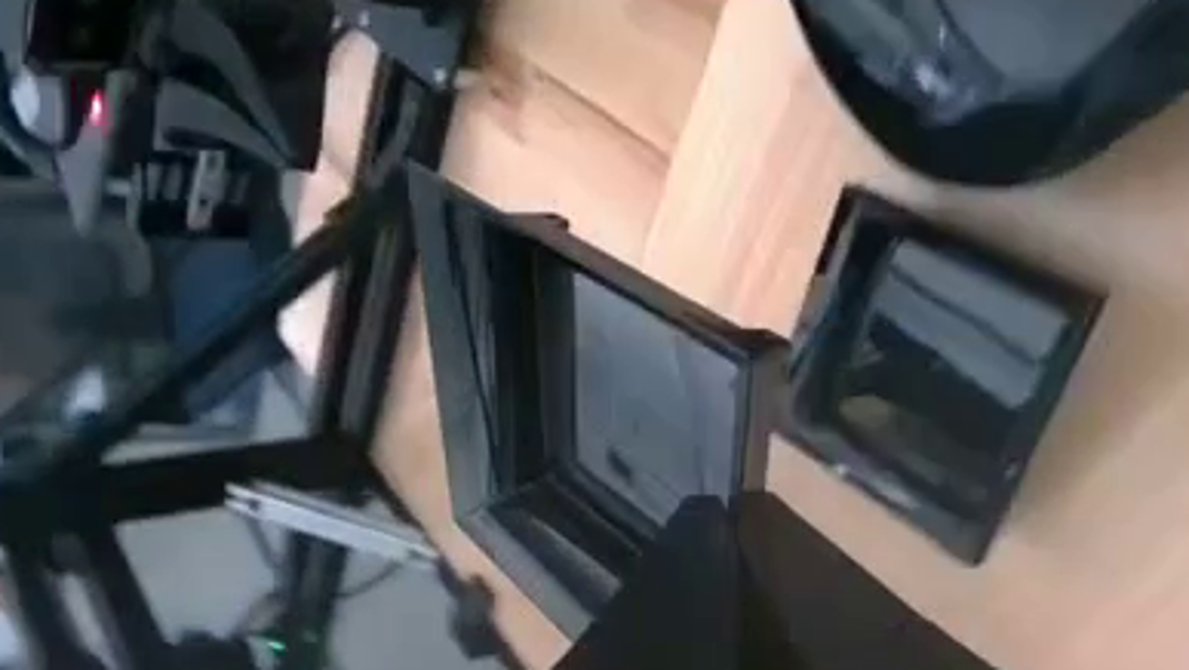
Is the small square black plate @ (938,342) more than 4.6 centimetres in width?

Yes.

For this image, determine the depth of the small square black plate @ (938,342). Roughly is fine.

21 centimetres.

